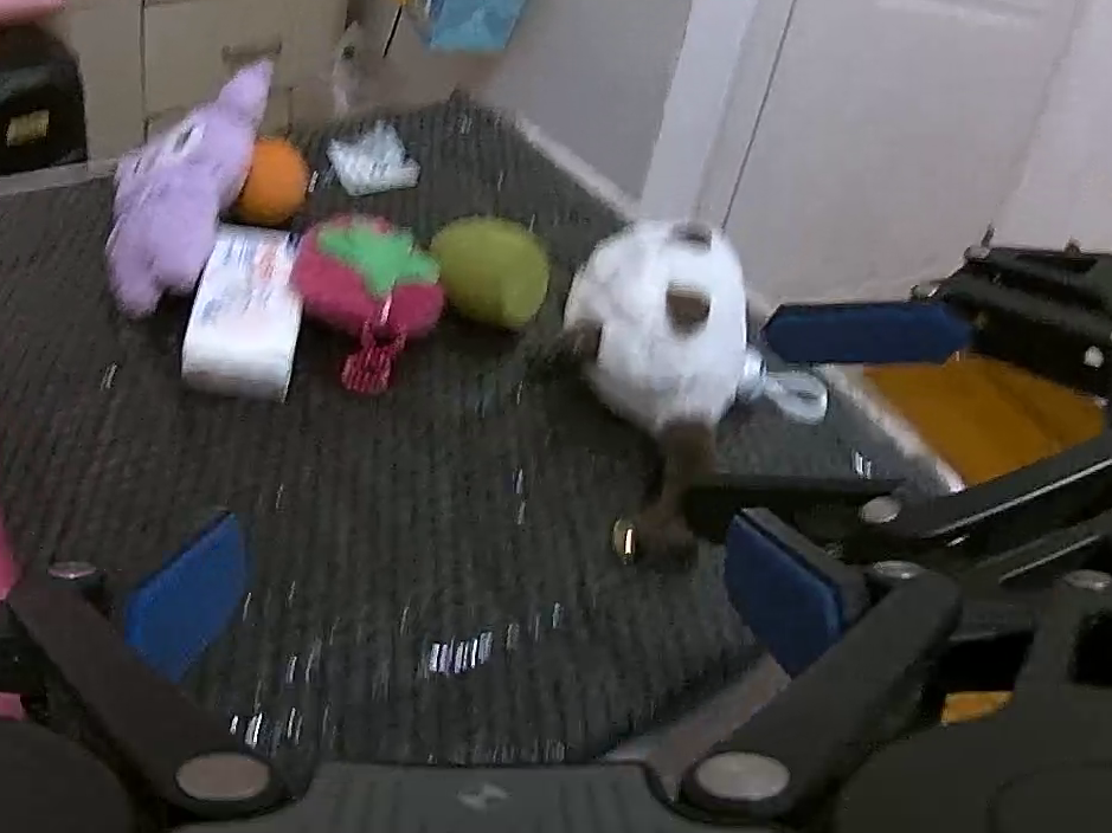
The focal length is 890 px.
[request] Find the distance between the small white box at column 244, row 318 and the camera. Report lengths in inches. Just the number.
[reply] 13.2
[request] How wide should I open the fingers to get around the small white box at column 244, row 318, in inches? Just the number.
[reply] 1.7
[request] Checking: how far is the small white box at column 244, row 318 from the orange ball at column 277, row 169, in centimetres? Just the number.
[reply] 10.0
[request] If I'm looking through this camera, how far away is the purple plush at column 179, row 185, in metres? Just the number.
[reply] 0.361
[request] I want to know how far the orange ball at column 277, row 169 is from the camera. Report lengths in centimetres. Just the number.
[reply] 40.7
